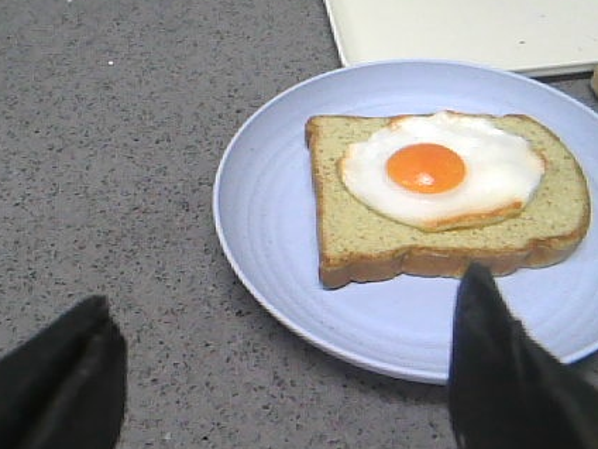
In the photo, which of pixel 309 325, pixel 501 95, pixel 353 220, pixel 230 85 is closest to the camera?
pixel 309 325

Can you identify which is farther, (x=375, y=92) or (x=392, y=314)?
(x=375, y=92)

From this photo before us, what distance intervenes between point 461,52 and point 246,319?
0.861ft

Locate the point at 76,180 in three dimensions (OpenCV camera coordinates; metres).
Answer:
(-0.132, -0.026, 0.411)

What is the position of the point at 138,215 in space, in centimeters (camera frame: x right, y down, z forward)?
(-9.0, -0.5, 39.0)

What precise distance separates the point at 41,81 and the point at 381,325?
1.004ft

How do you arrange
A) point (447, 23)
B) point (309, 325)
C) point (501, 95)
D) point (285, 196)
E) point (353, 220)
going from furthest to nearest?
point (447, 23)
point (501, 95)
point (285, 196)
point (353, 220)
point (309, 325)

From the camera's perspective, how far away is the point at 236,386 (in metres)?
0.32

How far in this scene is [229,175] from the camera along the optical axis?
373 mm

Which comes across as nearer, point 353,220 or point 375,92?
point 353,220

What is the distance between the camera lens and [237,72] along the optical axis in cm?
48.2

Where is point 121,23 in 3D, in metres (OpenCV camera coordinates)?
(-0.138, -0.156, 0.534)

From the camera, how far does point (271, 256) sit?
0.36 m

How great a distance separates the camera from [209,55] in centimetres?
49.8

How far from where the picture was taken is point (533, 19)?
1.672 ft

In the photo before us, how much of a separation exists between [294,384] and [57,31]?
356 mm

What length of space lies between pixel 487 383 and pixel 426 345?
0.22 meters

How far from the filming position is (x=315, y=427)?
300 mm

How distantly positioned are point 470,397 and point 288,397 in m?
0.21

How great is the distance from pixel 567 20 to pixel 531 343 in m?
0.47

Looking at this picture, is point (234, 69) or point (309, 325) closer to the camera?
point (309, 325)

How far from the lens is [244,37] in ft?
1.68

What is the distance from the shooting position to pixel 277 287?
33.7 cm
